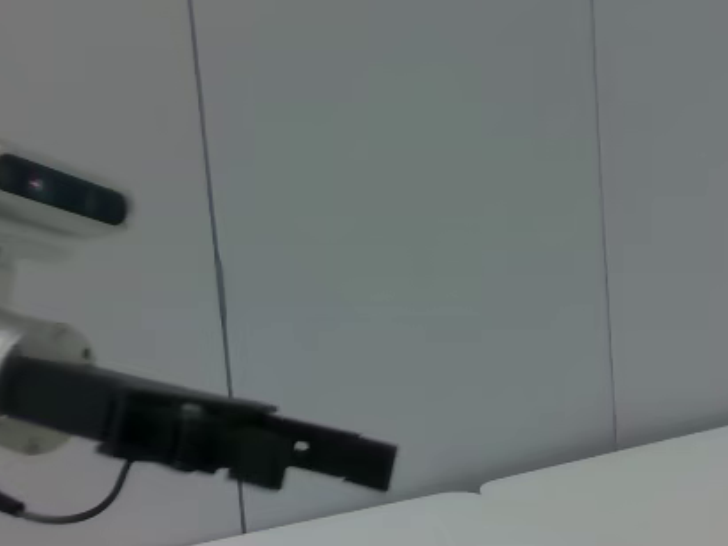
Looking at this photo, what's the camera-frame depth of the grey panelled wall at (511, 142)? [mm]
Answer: 999
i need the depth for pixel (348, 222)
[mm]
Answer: 931
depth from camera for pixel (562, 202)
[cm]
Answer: 102.7
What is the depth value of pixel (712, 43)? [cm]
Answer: 109.4
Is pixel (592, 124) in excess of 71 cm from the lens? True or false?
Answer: true
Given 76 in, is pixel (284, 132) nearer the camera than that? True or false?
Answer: true
